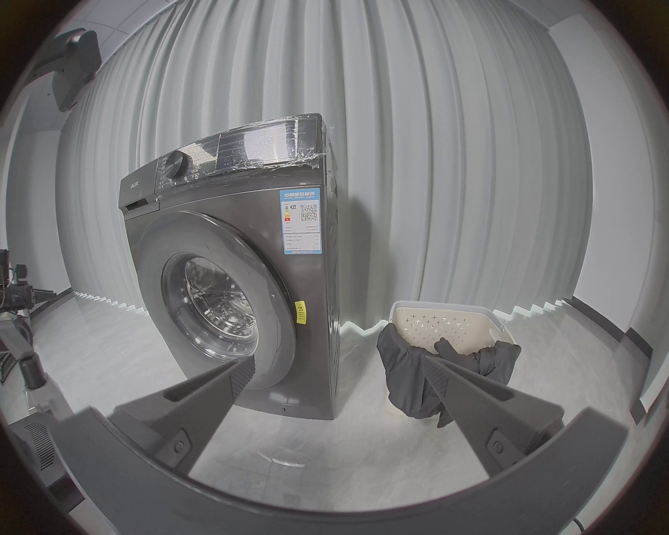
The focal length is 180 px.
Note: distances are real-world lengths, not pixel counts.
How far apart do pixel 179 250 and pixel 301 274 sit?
10.63 inches

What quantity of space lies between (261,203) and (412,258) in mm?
767

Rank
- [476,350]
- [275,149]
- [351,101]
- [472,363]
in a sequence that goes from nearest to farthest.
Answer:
[275,149]
[472,363]
[476,350]
[351,101]

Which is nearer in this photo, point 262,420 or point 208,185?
point 208,185

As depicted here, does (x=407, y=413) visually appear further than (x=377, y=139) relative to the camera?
No

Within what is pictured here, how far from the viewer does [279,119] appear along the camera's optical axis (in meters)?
0.243

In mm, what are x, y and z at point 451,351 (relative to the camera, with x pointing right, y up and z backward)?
(300, -217, -392)

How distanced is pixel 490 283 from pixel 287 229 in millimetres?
1200

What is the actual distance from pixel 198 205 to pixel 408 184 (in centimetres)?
82.0

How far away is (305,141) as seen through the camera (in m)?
0.247

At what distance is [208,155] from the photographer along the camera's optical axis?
0.259 m

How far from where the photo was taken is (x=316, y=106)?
63.6 centimetres

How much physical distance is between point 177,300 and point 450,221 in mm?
1123

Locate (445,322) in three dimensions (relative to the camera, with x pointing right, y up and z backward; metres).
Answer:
(0.417, -0.206, -0.605)

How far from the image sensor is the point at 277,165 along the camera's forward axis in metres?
0.259

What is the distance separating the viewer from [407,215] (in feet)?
2.673

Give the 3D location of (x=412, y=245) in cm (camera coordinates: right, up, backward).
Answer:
(37.9, 10.8, -83.8)

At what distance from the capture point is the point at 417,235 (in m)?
0.808

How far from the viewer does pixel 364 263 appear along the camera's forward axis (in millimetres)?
869

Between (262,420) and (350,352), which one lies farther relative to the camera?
(350,352)

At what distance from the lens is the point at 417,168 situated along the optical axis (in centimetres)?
71.6

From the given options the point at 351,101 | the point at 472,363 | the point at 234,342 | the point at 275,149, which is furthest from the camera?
the point at 351,101

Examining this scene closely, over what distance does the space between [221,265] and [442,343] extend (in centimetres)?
55.2
